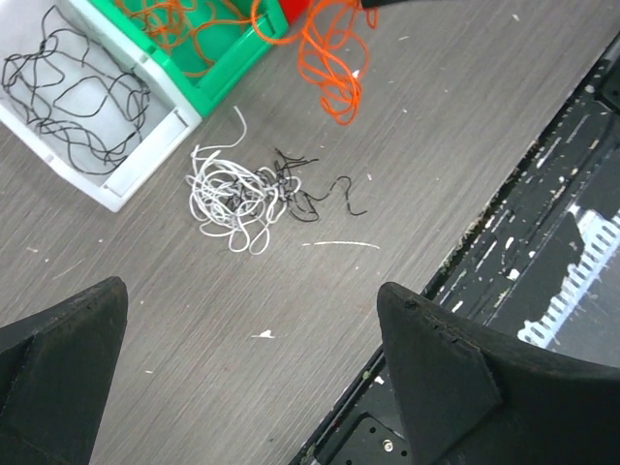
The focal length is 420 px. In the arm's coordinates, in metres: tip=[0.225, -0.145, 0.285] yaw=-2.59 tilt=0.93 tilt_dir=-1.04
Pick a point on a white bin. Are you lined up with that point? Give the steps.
White bin: pixel (2, 31)
Going straight down, the gripper lands at: (246, 268)
Gap right in the image ≈ -0.208 m
Gap up in the image ≈ 0.202 m
Image right, in the arm's axes = (cos(yaw), sin(yaw)) = (cos(-2.59), sin(-2.59)) = (-0.852, -0.524)
Image up, in the arm's axes = (-sin(yaw), cos(yaw)) = (0.524, -0.852)
Move = gap right × image right + gap up × image up = -0.208 × (-0.852, -0.524) + 0.202 × (0.524, -0.852) = (0.283, -0.063) m
Goal = tip + move = (0.225, -0.145) + (0.283, -0.063) = (0.508, -0.208) m
Length of the move = √(0.283² + (-0.063)²) = 0.290 m
Lined up (within 0.02 m)? 0.290 ≥ 0.02, so no
